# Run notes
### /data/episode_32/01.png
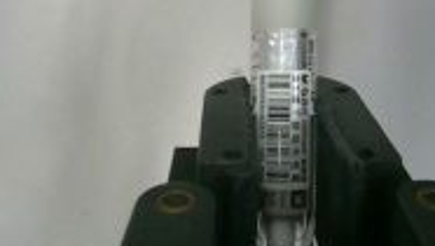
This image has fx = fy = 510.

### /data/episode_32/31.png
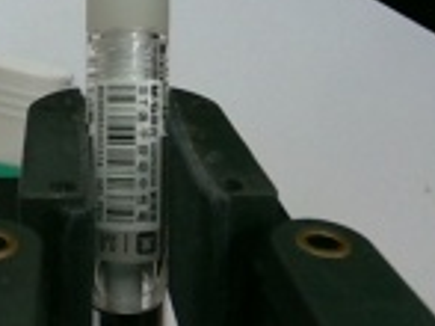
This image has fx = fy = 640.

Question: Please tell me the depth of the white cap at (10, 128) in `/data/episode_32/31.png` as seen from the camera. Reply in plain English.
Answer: It's about 160 mm away.

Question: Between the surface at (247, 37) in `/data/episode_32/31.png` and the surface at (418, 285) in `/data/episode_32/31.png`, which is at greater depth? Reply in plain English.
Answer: The surface at (247, 37) in `/data/episode_32/31.png` is the more distant one.

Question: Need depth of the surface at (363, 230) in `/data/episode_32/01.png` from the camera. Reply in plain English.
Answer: Its depth is about 75 mm.

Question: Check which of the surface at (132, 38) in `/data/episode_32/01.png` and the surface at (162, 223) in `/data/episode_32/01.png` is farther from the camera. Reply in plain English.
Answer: Looks like the surface at (132, 38) in `/data/episode_32/01.png`.

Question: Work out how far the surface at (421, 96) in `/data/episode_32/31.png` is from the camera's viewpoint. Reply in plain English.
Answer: The depth is 417 mm.

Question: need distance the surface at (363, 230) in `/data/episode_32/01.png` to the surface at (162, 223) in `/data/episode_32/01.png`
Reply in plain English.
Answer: It's about 30 mm.

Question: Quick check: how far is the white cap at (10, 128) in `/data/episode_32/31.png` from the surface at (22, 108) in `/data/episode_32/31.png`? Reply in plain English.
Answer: Straight line: 6 mm.

